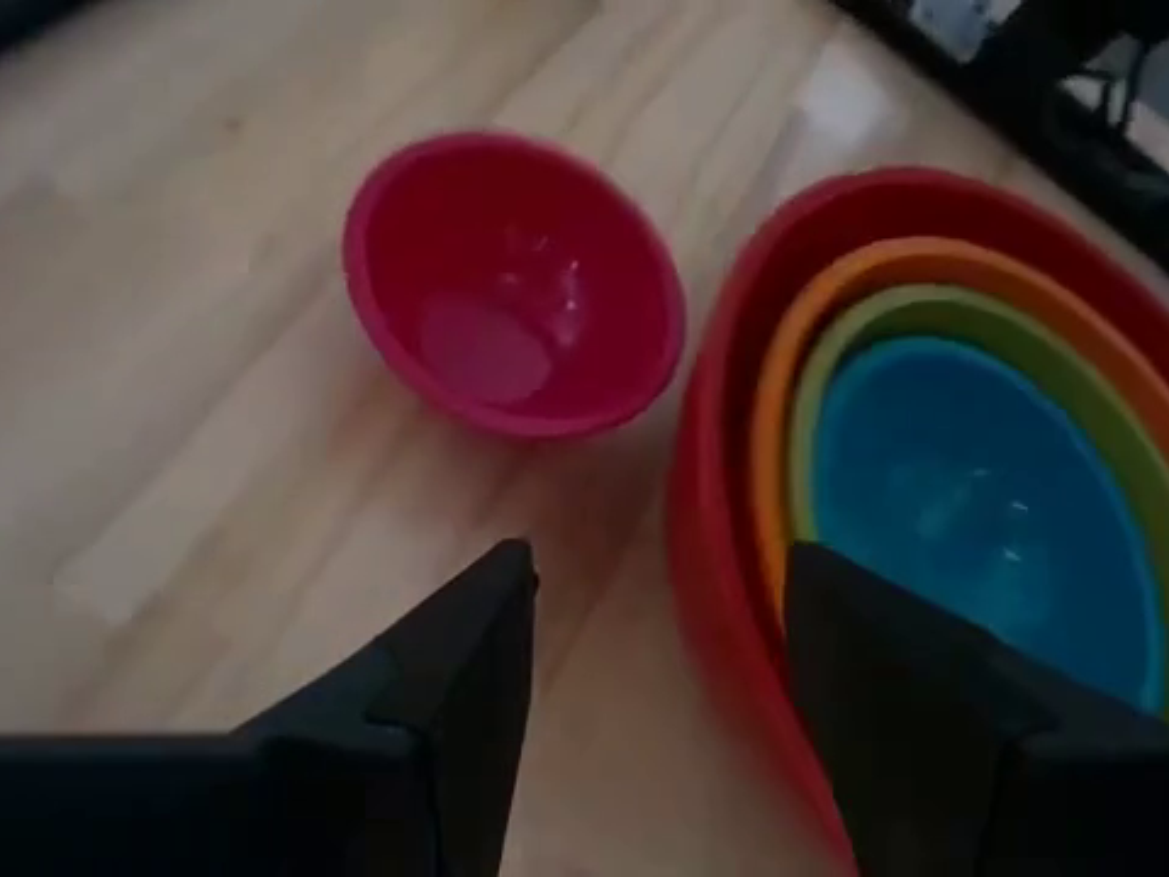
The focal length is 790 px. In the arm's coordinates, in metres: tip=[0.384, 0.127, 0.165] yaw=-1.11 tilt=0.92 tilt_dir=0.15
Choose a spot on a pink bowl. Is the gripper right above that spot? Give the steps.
Pink bowl: at (510, 269)
Where the gripper would land: (440, 751)
Error right in the image ~ 0.004 m
Error up in the image ~ 0.174 m
Image right, in the arm's axes = (cos(yaw), sin(yaw)) = (cos(-1.11), sin(-1.11)) = (0.445, -0.896)
Image up, in the arm's axes = (-sin(yaw), cos(yaw)) = (0.896, 0.445)
Move = error right * image right + error up * image up = 0.004 * (0.445, -0.896) + 0.174 * (0.896, 0.445) = (0.158, 0.074) m
New position = tip + move = (0.384, 0.127) + (0.158, 0.074) = (0.542, 0.201) m
Distance to move = sqrt(0.158**2 + 0.074**2) = 0.174 m
Lined up (within 0.02 m)? 0.174 >= 0.02, so no
